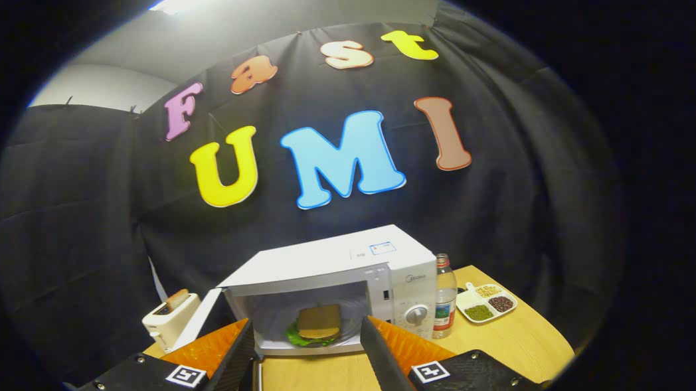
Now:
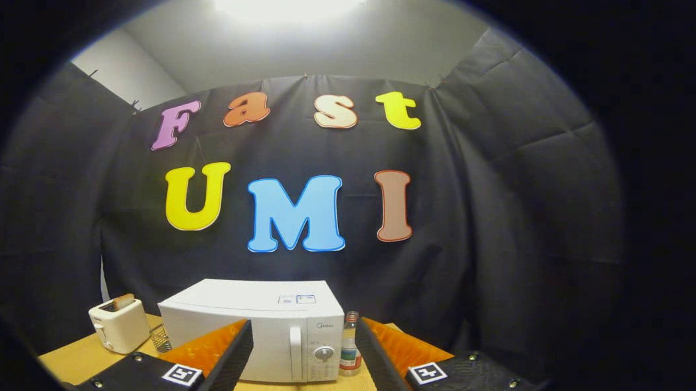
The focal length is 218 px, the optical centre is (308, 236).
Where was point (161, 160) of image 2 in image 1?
[181, 147]
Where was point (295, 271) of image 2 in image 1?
[357, 220]
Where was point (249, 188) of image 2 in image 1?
[282, 144]
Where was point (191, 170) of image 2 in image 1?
[215, 145]
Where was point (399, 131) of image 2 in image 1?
[420, 62]
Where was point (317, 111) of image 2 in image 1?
[327, 56]
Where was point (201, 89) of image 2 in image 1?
[196, 73]
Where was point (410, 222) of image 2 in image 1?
[466, 148]
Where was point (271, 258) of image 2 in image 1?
[328, 212]
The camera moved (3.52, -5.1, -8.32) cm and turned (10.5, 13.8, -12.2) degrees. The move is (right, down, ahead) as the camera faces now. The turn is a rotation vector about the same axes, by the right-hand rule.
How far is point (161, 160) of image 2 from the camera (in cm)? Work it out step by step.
Match in image 1: (181, 147)
Lens distortion: too large to triangulate
Depth ≈ 78.9 cm
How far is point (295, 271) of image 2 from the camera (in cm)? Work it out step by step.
Match in image 1: (357, 220)
Lens distortion: small
Corrected for the turn = (357, 220) rotated by (-10.5, -13.8, 12.2) degrees = (302, 265)
Disparity in x = 302 - 295 = 7 px, too small to triangulate
Depth ≈ 74.5 cm
